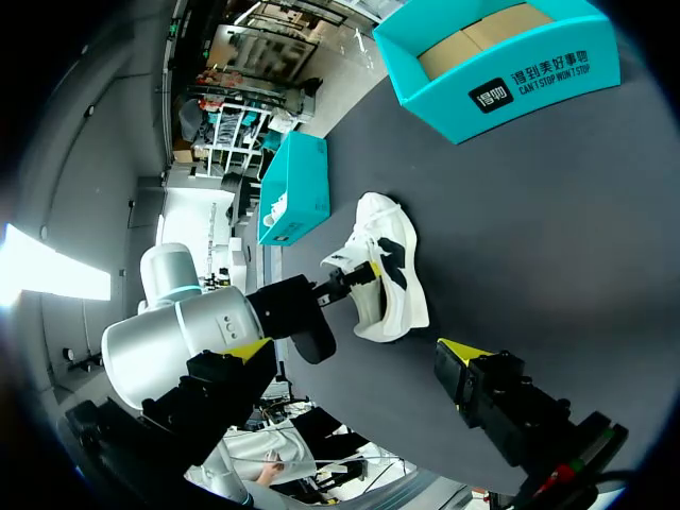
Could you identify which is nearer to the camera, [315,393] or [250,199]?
[315,393]

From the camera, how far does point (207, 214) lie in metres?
4.00

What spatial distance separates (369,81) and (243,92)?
6.205ft

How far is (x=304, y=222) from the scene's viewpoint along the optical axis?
677mm

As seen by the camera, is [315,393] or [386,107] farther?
[315,393]

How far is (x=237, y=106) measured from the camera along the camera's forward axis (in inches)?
91.91

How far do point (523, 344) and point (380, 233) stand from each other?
0.29m

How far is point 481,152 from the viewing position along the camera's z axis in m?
0.28

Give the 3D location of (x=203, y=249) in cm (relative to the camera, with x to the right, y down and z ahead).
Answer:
(-317.2, -25.4, 382.6)

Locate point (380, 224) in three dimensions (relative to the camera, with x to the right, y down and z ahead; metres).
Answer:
(0.042, -0.064, 0.385)

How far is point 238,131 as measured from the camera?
2.98m

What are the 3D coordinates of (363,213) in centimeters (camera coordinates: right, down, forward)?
(1.3, -9.3, 42.2)

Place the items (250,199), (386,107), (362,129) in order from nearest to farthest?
1. (386,107)
2. (362,129)
3. (250,199)

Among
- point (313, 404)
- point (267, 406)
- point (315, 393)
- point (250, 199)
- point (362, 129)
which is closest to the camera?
point (362, 129)

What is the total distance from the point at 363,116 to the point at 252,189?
3.52 m

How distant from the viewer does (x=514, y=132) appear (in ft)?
0.76

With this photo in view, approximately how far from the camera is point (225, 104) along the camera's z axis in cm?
220.7

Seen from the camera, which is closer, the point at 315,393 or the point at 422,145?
the point at 422,145

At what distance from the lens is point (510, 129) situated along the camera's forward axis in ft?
0.77

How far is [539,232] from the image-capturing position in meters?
0.22

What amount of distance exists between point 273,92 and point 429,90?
351.5 cm

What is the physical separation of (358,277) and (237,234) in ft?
14.71

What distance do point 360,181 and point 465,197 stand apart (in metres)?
0.29
